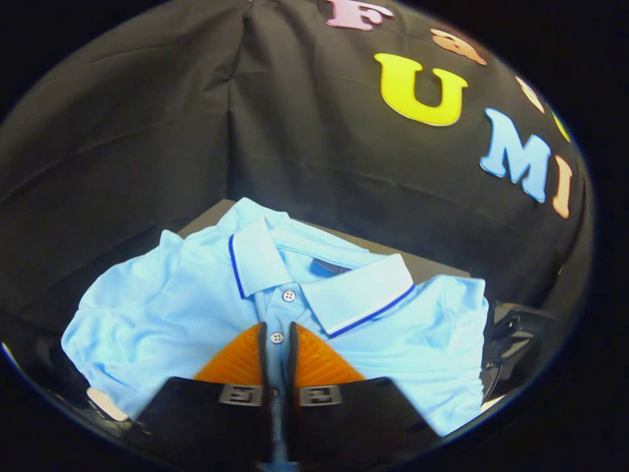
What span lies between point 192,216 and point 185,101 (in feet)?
1.46

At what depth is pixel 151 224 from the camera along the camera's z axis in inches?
20.71

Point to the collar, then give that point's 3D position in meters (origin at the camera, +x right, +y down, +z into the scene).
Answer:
(356, 295), at (0.037, 0.056, 0.172)

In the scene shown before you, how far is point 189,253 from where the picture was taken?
0.19m

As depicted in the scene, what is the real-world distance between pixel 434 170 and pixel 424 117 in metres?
0.21

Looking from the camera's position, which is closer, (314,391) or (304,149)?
(314,391)

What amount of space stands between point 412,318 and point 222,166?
2.313 feet

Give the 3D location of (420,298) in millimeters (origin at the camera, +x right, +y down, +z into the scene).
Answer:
(104, 66, 179)

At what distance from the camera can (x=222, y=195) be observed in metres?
0.69

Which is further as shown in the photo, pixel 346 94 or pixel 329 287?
pixel 346 94

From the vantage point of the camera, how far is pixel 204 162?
1.892 feet

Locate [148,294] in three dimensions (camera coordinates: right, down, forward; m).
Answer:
(-0.146, 0.059, 0.142)

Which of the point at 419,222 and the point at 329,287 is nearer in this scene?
the point at 329,287

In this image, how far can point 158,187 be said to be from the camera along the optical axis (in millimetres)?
494

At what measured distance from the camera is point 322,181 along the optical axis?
28.74 inches

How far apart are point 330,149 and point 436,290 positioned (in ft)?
2.01

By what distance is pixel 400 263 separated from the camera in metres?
0.20

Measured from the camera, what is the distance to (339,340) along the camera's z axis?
14.4 centimetres
